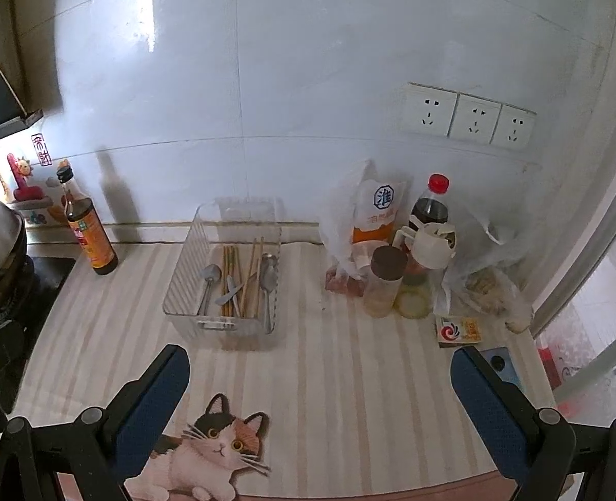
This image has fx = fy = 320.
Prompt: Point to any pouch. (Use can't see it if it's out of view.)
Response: [375, 211]

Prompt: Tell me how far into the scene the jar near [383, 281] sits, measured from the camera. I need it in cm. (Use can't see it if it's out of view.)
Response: The camera's distance to the jar near [383, 281] comes out to 46.3 cm.

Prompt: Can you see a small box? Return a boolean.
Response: true

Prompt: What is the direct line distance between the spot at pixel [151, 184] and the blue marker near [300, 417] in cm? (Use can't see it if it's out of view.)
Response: can't see it

